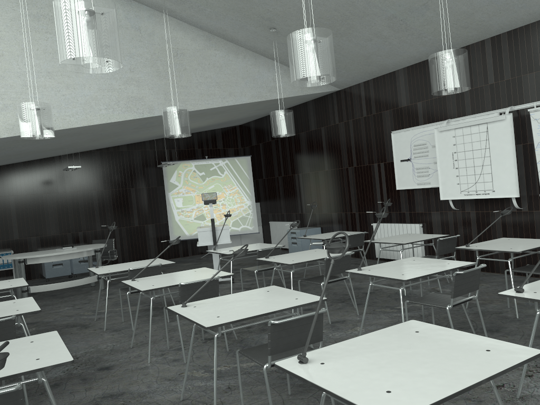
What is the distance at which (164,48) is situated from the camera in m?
7.16

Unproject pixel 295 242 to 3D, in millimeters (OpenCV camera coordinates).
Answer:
(521, 829, 9732)

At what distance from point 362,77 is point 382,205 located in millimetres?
2298

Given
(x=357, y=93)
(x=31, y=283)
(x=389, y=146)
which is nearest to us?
(x=389, y=146)

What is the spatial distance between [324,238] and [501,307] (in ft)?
8.92

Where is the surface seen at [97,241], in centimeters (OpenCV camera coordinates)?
(-343, 77, 930)

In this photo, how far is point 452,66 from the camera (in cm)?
443

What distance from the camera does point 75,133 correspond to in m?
6.97

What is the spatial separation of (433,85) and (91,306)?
5.30 metres

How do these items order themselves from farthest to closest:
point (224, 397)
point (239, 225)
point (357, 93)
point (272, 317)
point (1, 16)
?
point (239, 225) → point (357, 93) → point (1, 16) → point (272, 317) → point (224, 397)

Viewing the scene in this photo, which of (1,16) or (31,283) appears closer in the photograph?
(1,16)

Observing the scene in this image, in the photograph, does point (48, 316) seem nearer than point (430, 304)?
No

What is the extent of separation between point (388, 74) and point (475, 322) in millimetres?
4792

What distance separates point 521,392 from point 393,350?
1502 mm

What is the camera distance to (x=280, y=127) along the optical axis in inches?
272

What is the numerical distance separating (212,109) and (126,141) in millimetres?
3166

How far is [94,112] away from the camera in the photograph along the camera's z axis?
6.54 metres

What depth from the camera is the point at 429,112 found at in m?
7.29

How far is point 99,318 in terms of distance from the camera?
5875 mm

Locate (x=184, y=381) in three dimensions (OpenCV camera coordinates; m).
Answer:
(-0.60, 1.25, 3.29)

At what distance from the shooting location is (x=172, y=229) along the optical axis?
1051cm

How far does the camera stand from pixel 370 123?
8.37 meters

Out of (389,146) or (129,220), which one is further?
(129,220)
